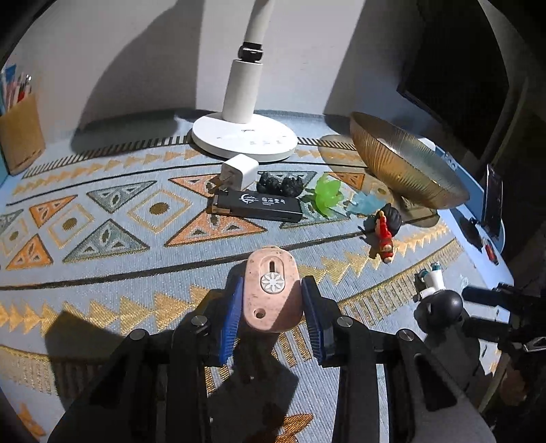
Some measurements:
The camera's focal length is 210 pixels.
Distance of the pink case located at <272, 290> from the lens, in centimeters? The pink case located at <272, 290> sits about 11.3 cm away.
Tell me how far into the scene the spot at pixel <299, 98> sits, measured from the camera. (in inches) Estimated at 14.2 in.
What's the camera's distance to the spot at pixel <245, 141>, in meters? Depth: 0.250 m.
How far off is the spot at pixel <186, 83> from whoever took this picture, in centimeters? 27.1 cm or so.
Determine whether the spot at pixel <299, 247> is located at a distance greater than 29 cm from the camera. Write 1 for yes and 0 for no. 0
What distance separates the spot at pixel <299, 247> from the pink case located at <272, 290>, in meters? Estimated: 0.069 m.
